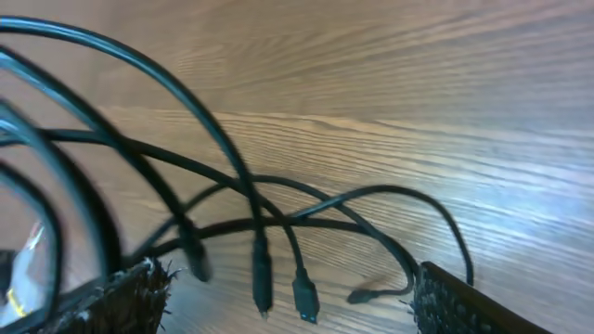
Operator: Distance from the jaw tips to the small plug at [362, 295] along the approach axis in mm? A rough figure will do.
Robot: 140
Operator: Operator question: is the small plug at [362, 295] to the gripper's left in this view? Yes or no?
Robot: No
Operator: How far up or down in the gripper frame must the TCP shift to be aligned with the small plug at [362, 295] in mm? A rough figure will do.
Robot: down 163
